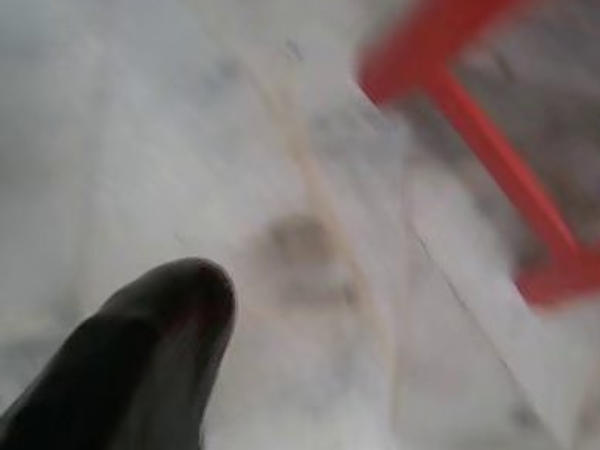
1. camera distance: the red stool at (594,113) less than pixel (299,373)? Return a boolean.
False
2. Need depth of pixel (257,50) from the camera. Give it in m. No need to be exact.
Approx. 0.68 meters
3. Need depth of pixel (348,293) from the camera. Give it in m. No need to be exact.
Approx. 0.65 meters
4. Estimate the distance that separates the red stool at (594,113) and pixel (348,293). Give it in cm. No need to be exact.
Approx. 43 centimeters
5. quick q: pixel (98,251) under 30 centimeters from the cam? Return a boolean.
False
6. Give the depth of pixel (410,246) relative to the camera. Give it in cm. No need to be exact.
Approx. 67 centimeters
